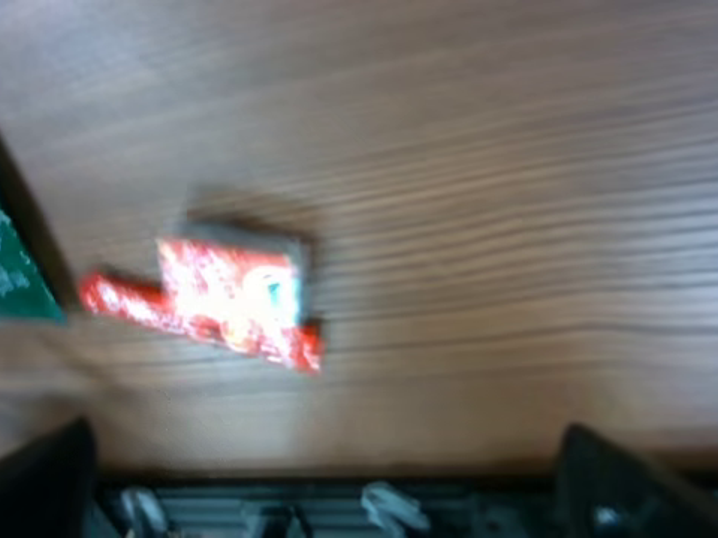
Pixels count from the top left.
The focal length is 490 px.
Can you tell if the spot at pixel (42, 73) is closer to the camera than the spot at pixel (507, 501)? yes
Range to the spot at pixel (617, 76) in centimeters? approx. 20.3 cm
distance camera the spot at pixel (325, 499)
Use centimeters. approx. 35.4 cm
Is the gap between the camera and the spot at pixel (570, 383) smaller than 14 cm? no
